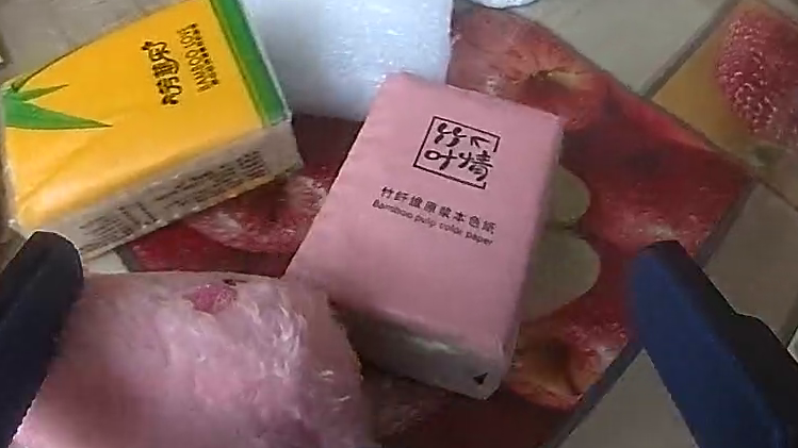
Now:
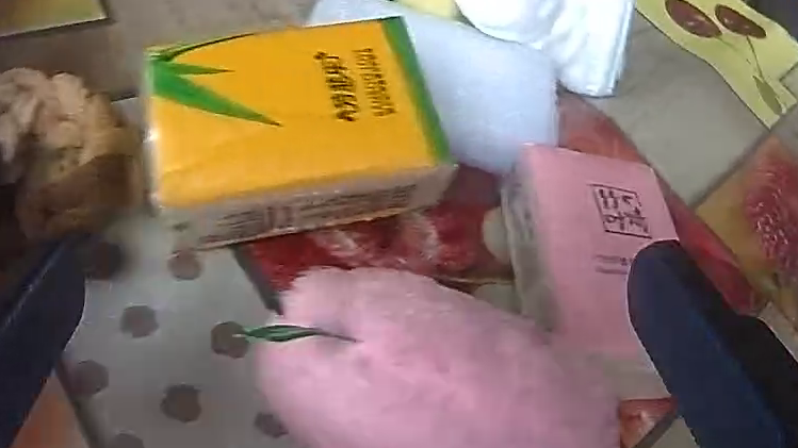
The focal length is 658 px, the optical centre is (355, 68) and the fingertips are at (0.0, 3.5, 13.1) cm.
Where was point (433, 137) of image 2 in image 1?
[262, 98]
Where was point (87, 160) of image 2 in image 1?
out of view
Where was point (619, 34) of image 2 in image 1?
out of view
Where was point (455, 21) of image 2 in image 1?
out of view
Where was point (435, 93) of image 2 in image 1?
[270, 52]
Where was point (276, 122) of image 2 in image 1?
[105, 124]
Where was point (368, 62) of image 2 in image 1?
[192, 38]
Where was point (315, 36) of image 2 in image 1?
[146, 27]
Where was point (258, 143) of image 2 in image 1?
[93, 148]
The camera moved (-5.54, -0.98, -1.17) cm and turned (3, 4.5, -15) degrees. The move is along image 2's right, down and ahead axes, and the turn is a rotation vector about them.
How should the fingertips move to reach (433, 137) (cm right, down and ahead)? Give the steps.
In image 1: (262, 98)
Lens distortion: small
Corrected for the turn = (262, 98) rotated by (-3, -4.5, 15) degrees = (200, 101)
Shift in x = 200 - 433 = -233 px
Pixels from centre = 200 - 355 = -155 px
Depth = (focal length · move right - pixels from centre · move ahead) / shift = (658 · (-5.54) - (-155) · (-1.17)) / (-233) = (-3645.32 - 181.35) / (-233) = -3826.67 / (-233) = 16.4 cm
Right of the camera = (x - centre x) · depth / focal length = (433 - 355) · 16.4 / 658 = 1.9 cm
Down from the camera = (y - centre y) · depth / focal length = (137 - 68) · 16.4 / 658 = 1.7 cm
From the fingertips = (right, down, depth) - fingertips = (1.9, 1.7, 16.4) - (0.0, 3.5, 13.1) = (1.9, -1.8, 3.3) cm
Between the fingers? no
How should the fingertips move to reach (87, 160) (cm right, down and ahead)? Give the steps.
In image 1: out of view, so can't triangulate
Estimated depth ≈ 14.9 cm
Right of the camera ≈ -6.5 cm
Down from the camera ≈ 2.2 cm
From the fingertips = (right, down, depth) - fingertips = (-6.5, 2.2, 14.9) - (0.0, 3.5, 13.1) = (-6.5, -1.3, 1.8) cm
Between the fingers? no
